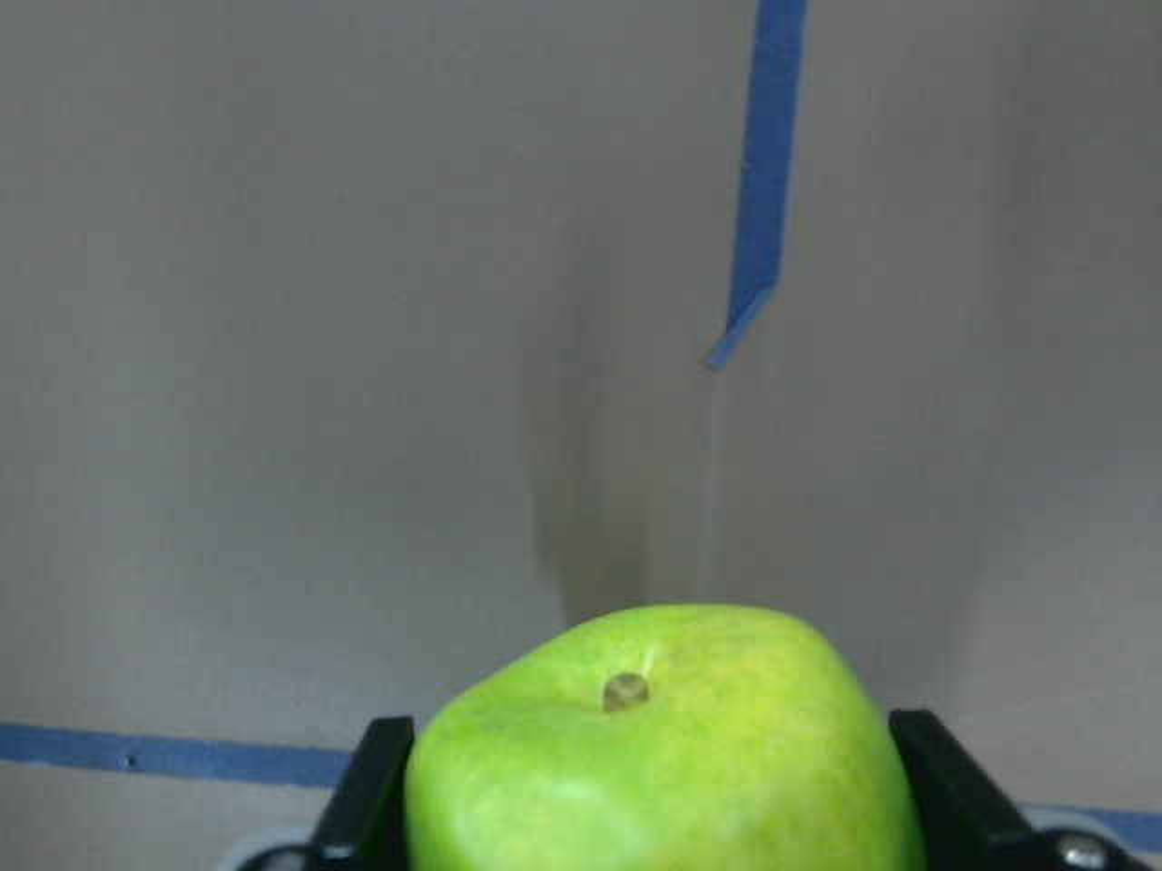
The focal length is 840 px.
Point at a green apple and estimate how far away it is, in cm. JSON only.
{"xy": [667, 735], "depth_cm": 12.3}
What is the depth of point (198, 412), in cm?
18.9
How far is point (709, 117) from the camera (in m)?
0.17
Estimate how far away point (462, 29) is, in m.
0.17
